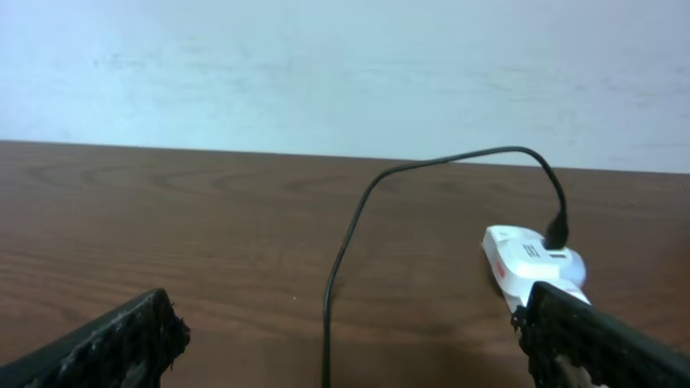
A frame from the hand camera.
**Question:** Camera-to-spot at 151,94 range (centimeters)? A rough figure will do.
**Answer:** It's about 56 cm away.

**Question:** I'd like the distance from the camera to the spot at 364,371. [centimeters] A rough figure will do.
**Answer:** Roughly 27 cm.

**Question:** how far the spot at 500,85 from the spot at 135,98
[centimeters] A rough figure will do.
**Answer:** I'd say 57 cm.

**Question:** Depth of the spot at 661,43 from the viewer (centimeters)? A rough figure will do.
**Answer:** 48 cm or so.

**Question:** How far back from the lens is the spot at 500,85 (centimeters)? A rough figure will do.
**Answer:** Estimated at 52 cm.

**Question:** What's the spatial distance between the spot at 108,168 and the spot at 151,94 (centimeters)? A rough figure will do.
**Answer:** About 14 cm, straight-line.

